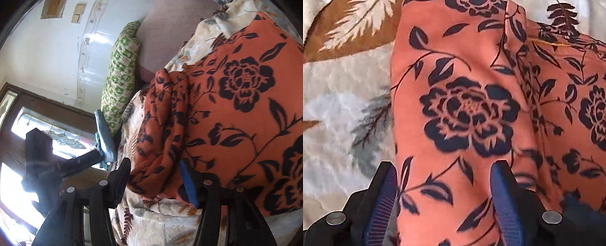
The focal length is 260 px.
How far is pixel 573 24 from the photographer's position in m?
0.395

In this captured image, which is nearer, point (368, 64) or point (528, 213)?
point (528, 213)

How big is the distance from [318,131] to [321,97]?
4.3cm

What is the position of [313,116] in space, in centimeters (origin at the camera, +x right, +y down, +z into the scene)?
(-16.7, -0.5, 28.5)

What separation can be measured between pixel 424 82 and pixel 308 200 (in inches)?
7.42

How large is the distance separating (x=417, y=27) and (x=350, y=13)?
0.478 ft

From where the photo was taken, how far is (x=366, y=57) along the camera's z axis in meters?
0.316

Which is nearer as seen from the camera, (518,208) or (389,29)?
(518,208)

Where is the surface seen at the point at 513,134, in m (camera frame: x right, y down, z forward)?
(0.051, 0.010, 0.228)

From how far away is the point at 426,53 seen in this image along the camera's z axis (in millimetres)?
254

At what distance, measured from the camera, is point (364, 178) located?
0.274 m

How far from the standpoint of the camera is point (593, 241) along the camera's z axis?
73 millimetres

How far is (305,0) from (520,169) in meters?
0.368

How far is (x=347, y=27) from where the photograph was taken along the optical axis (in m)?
0.324

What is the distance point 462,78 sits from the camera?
0.248 metres

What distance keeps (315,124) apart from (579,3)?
464 mm

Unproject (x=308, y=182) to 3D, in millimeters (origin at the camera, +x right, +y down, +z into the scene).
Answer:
(-165, 72, 265)

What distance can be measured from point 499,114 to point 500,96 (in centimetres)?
1.8

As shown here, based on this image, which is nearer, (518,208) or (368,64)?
(518,208)

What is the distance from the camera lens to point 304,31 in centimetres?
31.0

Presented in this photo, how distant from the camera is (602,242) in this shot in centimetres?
7.3
